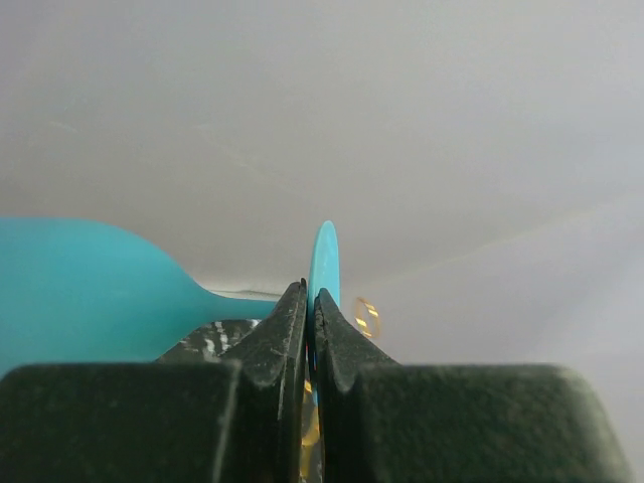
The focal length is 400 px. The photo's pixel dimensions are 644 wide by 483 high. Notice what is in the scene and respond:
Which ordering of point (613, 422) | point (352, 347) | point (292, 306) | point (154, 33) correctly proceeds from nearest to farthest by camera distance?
point (352, 347) → point (292, 306) → point (154, 33) → point (613, 422)

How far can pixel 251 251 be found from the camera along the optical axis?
61.5 cm

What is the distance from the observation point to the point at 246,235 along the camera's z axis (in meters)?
0.564

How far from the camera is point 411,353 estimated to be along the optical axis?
0.880 metres

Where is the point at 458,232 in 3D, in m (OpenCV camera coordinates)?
(0.279, -0.022, 0.765)

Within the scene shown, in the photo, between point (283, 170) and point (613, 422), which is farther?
point (613, 422)

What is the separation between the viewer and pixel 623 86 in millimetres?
440

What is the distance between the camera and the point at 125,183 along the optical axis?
0.386 metres

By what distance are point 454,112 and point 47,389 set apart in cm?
45.0

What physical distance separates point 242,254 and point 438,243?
40.7 cm

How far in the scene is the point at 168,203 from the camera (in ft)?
1.434

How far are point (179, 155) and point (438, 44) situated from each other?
0.250 metres

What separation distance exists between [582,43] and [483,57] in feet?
0.329

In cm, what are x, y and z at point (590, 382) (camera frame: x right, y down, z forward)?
(48.0, 24.2, 67.8)

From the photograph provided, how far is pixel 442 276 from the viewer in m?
0.887

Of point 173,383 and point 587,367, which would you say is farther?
point 587,367

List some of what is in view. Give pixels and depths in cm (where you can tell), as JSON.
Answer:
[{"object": "rack", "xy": [366, 315], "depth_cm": 97.1}, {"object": "bowl", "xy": [81, 286]}]

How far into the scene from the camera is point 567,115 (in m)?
0.470
